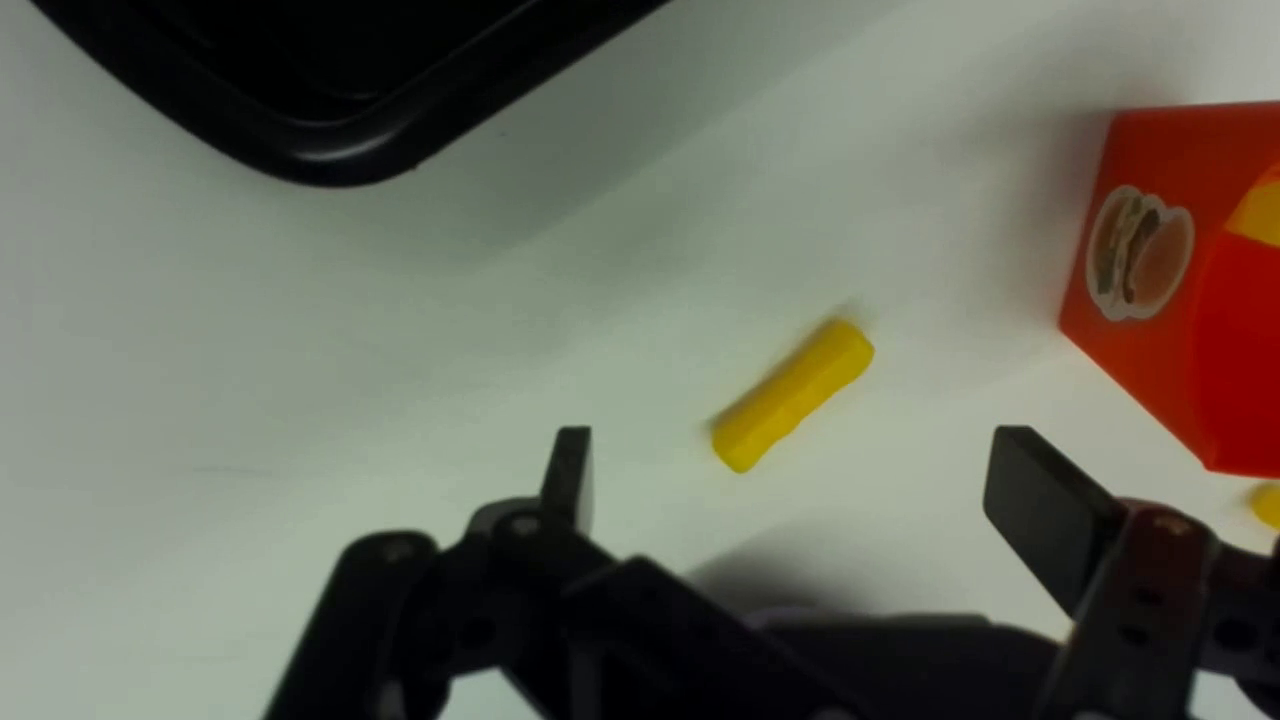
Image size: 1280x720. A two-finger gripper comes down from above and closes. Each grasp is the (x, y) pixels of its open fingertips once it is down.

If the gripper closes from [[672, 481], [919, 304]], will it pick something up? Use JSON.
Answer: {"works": true}

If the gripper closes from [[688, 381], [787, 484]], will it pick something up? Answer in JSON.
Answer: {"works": true}

